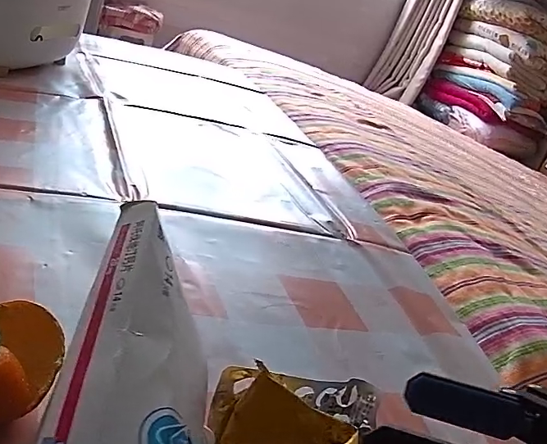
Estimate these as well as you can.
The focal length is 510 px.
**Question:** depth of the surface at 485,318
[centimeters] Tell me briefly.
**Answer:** The surface at 485,318 has a depth from the camera of 49cm.

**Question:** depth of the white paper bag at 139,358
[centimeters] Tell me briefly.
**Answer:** The white paper bag at 139,358 has a depth from the camera of 14cm.

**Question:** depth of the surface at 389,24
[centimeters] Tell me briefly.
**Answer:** The surface at 389,24 has a depth from the camera of 296cm.

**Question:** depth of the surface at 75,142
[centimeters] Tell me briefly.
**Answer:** The surface at 75,142 has a depth from the camera of 43cm.

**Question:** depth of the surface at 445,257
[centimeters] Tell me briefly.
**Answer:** The surface at 445,257 has a depth from the camera of 57cm.

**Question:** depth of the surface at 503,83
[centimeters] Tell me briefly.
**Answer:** The surface at 503,83 has a depth from the camera of 248cm.

